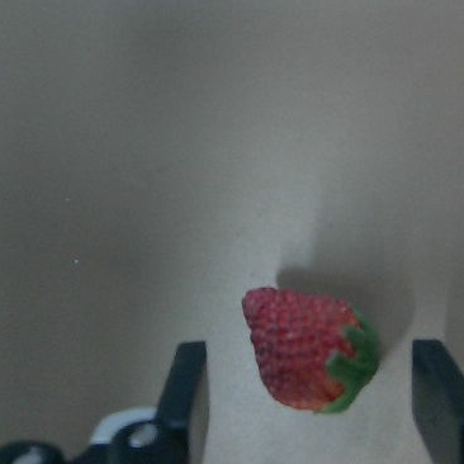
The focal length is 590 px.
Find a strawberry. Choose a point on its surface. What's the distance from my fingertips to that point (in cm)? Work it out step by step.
Where the fingertips would meet: at (308, 374), depth: about 16.0 cm
Strawberry: at (315, 344), depth: about 14.9 cm
Forward = object depth - fingertip depth = 14.9 - 16.0 = -1.1 cm
Right of the fingertips: about 0.1 cm
Down from the fingertips: about -1.2 cm
Straight-line distance = sqrt(forward^2 + right^2 + down^2) = sqrt((-1.1)^2 + 0.1^2 + (-1.2)^2) = 1.6 cm
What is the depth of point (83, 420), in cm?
19.5
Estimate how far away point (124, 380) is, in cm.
19.1
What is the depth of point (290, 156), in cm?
17.4
